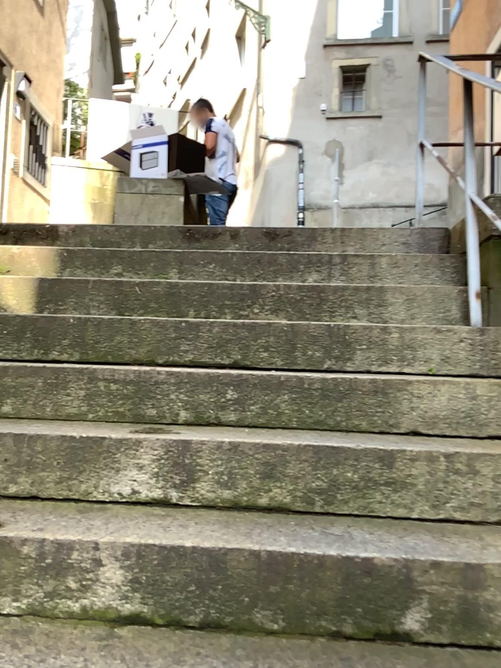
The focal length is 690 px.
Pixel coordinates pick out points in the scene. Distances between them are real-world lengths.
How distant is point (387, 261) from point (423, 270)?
164 mm

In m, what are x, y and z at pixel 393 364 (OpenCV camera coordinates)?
(0.46, 0.10, 2.22)

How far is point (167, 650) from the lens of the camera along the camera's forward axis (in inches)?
49.1

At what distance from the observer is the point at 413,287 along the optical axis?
8.82 feet

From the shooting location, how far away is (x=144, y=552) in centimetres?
138

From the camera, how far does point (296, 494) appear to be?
1666 mm

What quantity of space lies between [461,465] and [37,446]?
1.05 meters

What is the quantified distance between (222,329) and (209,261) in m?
0.59

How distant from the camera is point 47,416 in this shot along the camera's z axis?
77.2 inches

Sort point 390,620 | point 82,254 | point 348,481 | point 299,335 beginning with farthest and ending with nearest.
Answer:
point 82,254 → point 299,335 → point 348,481 → point 390,620

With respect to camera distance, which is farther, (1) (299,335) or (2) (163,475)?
(1) (299,335)

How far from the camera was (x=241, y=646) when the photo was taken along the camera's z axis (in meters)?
1.27

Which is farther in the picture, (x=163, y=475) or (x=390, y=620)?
(x=163, y=475)

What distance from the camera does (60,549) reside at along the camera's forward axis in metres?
1.39

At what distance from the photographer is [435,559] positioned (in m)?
1.35

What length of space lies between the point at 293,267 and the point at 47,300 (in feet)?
3.30

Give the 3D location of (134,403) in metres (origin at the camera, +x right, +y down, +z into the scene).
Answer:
(-0.34, 0.20, 2.01)

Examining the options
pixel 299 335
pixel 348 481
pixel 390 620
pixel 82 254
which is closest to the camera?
pixel 390 620

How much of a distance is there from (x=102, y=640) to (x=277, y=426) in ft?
2.69

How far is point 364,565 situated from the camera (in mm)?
1351

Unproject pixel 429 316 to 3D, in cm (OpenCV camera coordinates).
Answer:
(64, -6, 249)

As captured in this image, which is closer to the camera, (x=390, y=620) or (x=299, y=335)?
(x=390, y=620)

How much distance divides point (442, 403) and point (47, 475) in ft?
3.66
